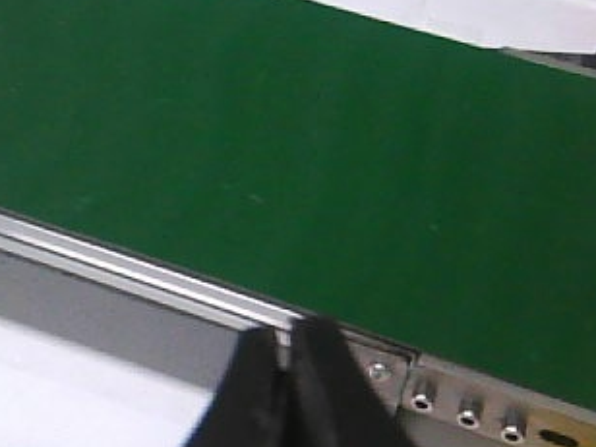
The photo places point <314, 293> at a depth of 0.313 m.
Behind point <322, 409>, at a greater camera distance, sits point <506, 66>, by 0.295 m.
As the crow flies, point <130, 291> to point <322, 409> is 0.241 m.
